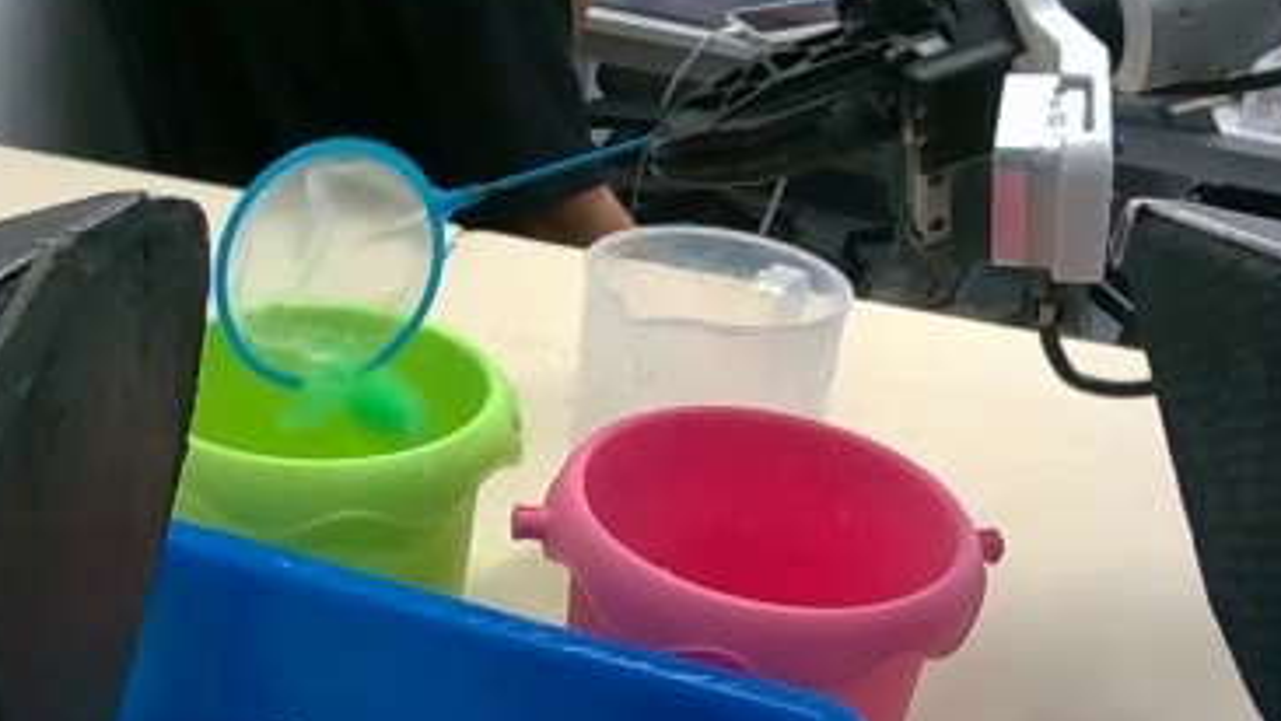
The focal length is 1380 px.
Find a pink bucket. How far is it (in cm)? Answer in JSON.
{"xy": [768, 544], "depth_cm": 38.8}
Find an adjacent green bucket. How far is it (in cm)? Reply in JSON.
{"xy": [362, 498], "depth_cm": 34.5}
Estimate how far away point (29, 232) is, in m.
0.078
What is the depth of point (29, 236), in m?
0.077
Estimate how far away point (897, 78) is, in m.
0.368
